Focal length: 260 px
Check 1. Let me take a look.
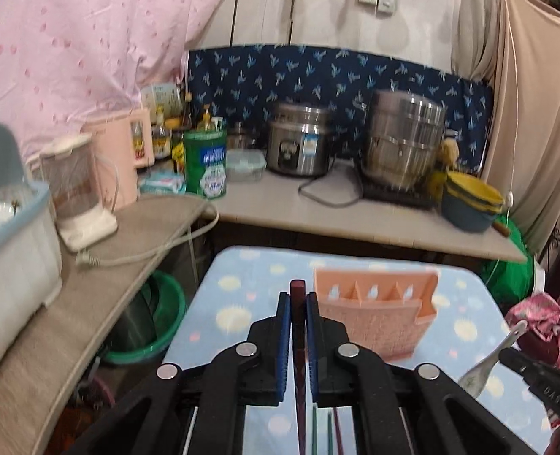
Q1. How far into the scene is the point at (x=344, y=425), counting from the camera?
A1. 10.5 inches from the camera.

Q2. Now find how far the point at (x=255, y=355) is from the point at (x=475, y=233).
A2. About 36.3 inches apart.

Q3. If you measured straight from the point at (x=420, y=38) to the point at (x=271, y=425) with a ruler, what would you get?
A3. Around 58.6 inches, point to point.

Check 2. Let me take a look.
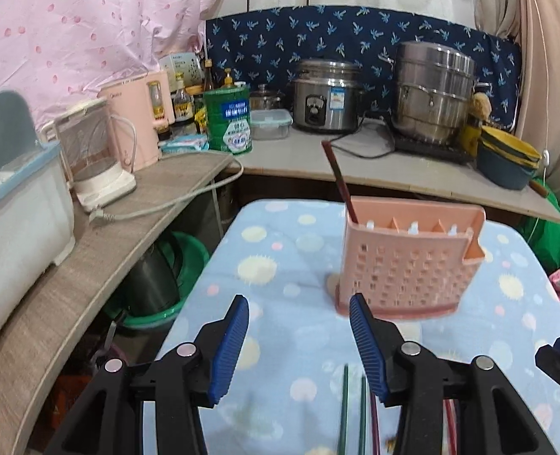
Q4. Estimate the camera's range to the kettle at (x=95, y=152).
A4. About 22.0 inches.

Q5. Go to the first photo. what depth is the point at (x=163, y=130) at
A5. 33.5 inches.

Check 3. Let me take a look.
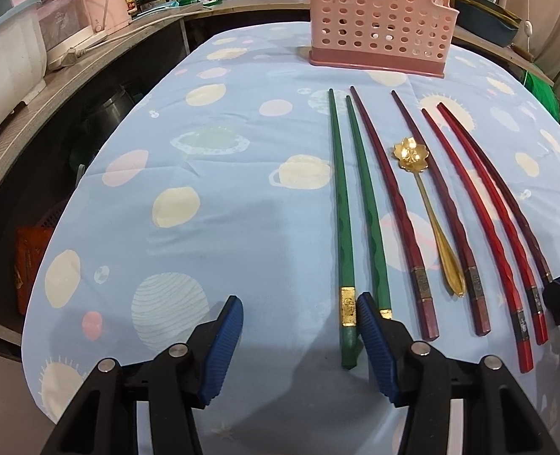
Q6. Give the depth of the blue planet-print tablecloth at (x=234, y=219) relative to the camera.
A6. Estimated at 6.1 inches.

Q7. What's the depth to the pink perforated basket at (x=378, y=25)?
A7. 8.5 inches.

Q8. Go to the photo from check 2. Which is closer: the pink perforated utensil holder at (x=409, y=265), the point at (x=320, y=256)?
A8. Going with the pink perforated utensil holder at (x=409, y=265).

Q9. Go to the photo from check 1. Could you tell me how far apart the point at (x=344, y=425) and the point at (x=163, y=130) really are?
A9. The distance is about 39.5 inches.

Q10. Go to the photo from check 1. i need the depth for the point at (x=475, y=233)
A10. Roughly 27.6 inches from the viewpoint.

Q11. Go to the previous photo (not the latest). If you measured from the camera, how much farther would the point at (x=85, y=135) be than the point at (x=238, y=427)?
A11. Something like 11.6 inches.

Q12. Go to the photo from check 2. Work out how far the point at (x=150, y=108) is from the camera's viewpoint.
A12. Roughly 22.4 inches.

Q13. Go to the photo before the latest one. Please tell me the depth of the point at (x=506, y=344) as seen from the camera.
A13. I'd estimate 9.2 inches.

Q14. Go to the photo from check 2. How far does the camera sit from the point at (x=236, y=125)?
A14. 25.5 inches, roughly.

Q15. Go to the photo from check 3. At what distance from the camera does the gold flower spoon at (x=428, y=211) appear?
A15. The depth is 5.8 inches.

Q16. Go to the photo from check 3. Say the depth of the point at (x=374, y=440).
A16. 3.3 inches from the camera.

